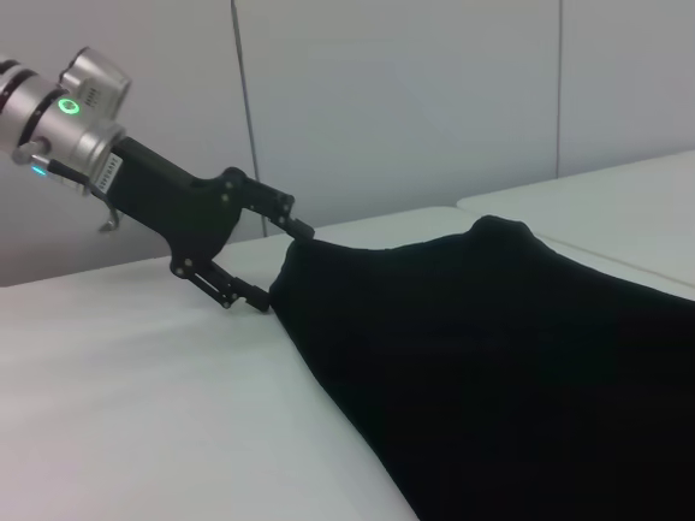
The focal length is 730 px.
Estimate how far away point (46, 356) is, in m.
0.527
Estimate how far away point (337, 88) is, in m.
0.822
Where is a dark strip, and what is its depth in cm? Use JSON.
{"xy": [54, 95], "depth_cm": 49.5}
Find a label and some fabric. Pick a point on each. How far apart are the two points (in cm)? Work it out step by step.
Label: at (108, 175), depth ≈ 51.0 cm
Fabric: at (565, 415), depth ≈ 39.3 cm
Gap in the image plane ≈ 32.6 cm
Depth gap = 51.0 − 39.3 = 11.7 cm
Distance = √(gap in the image plane² + depth gap²) = √(32.6² + 11.7²) = 34.6 cm
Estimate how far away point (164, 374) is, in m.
0.484
